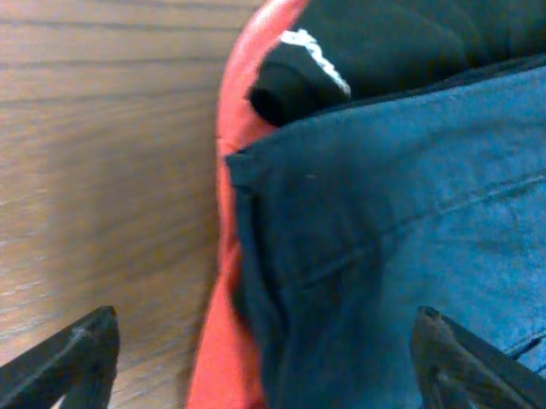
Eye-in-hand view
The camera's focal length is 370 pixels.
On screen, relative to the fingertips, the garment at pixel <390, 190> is higher.
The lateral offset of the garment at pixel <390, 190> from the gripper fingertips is 4.8 centimetres right.
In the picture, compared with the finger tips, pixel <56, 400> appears lower.
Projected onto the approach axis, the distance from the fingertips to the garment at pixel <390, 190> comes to 5.8 centimetres.
